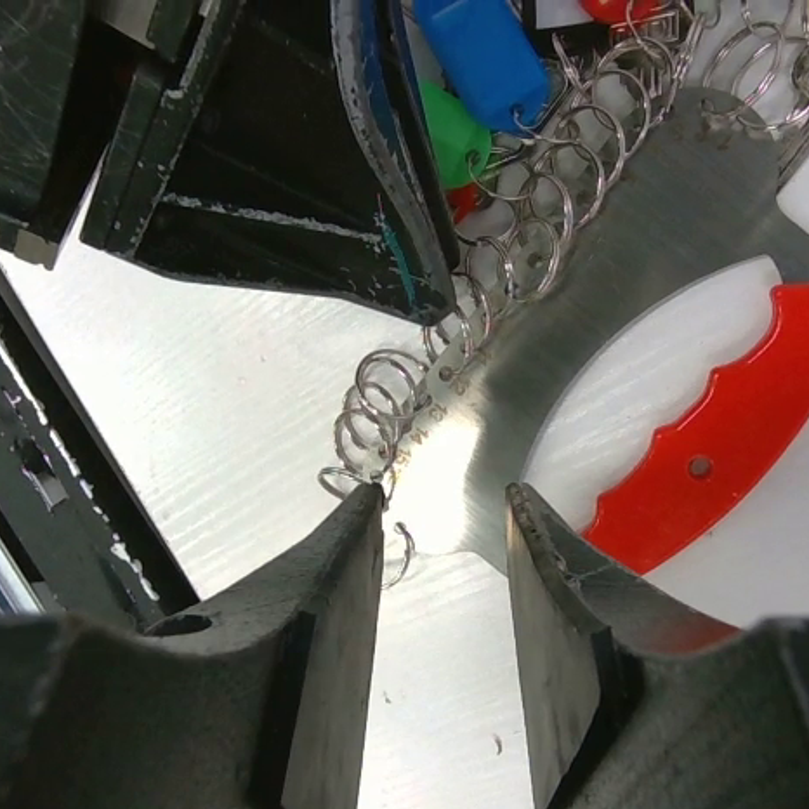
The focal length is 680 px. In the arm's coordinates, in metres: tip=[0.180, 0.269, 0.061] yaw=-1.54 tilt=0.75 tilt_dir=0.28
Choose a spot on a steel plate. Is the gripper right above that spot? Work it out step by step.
Steel plate: pixel (627, 297)
Where the gripper would land: (485, 447)
Gap right in the image ≈ 0.039 m
Gap up in the image ≈ 0.043 m
Image right, in the arm's axes = (cos(yaw), sin(yaw)) = (cos(-1.54), sin(-1.54)) = (0.031, -1.000)
Image up, in the arm's axes = (-sin(yaw), cos(yaw)) = (1.000, 0.031)
Move = gap right × image right + gap up × image up = 0.039 × (0.031, -1.000) + 0.043 × (1.000, 0.031) = (0.044, -0.038) m
Target = tip + move = (0.180, 0.269) + (0.044, -0.038) = (0.224, 0.231) m
Length of the move = √(0.044² + (-0.038)²) = 0.058 m
Lined up (within 0.02 m)? 0.058 ≥ 0.02, so no
